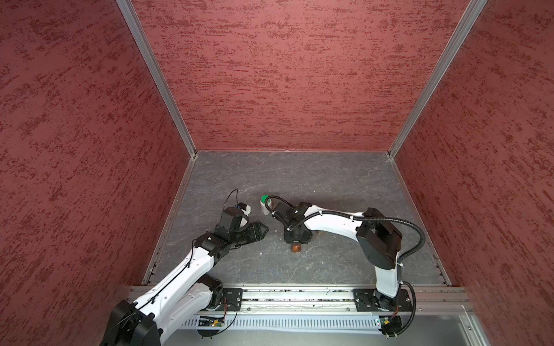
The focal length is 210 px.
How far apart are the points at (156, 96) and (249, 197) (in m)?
0.624
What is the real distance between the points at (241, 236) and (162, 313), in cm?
29.6
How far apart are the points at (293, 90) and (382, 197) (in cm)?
67.8
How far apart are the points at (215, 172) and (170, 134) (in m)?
0.289
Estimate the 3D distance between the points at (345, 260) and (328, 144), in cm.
64.0
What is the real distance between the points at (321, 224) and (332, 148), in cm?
75.3
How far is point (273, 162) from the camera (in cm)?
119.6
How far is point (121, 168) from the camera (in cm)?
72.6
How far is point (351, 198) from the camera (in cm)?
104.2
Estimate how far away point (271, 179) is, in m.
1.122
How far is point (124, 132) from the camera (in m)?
0.743
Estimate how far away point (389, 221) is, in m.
0.527
